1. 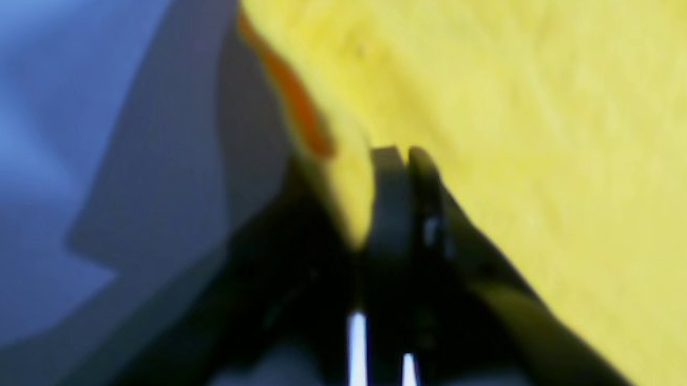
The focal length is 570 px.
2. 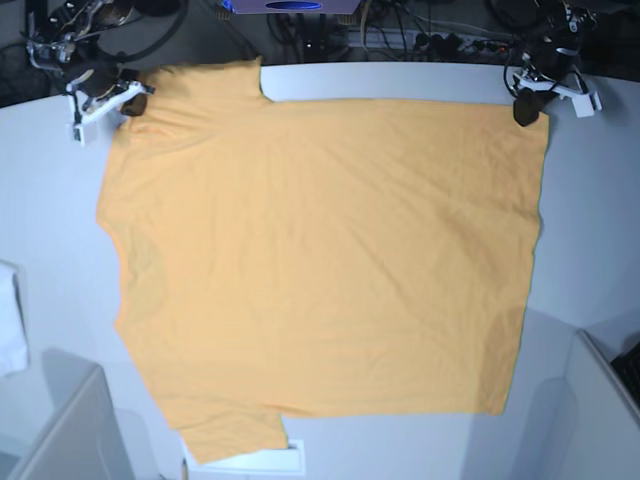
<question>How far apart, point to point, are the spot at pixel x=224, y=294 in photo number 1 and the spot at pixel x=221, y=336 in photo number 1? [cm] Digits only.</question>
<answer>0.8</answer>
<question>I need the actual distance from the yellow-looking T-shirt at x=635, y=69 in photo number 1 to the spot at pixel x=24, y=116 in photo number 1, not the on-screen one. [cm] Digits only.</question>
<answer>16.1</answer>
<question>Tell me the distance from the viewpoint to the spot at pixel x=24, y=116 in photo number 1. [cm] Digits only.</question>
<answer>9.9</answer>
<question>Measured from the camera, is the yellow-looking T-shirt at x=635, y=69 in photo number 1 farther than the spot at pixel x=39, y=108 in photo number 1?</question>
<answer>yes</answer>
